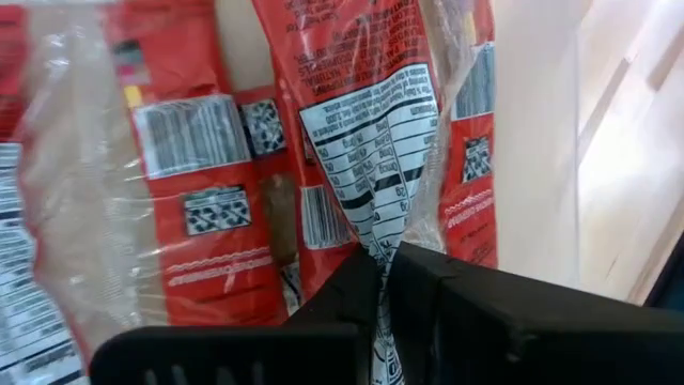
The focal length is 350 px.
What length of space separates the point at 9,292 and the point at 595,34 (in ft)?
1.055

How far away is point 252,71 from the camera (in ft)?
0.419

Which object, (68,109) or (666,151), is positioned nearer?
(68,109)

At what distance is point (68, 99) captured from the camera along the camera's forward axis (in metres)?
0.110

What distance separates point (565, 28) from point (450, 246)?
0.556 feet

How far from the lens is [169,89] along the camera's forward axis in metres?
0.113

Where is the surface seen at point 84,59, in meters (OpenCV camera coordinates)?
(-0.083, -0.043, 0.109)

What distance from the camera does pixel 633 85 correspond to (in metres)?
0.241

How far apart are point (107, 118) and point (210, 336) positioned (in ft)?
0.354

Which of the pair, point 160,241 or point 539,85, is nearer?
point 160,241

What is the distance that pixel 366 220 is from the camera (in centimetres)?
10.4

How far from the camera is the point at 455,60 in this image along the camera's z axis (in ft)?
0.449

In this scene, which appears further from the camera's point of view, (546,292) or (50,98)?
(50,98)

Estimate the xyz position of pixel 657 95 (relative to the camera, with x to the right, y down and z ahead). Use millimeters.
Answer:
(231, -74, 252)

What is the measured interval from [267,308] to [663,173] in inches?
12.25

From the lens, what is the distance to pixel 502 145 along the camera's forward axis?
0.199m

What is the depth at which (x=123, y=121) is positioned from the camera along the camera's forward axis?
113 mm

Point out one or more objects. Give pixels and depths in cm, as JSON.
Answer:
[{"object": "popcorn bag", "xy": [374, 128], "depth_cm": 10.6}]
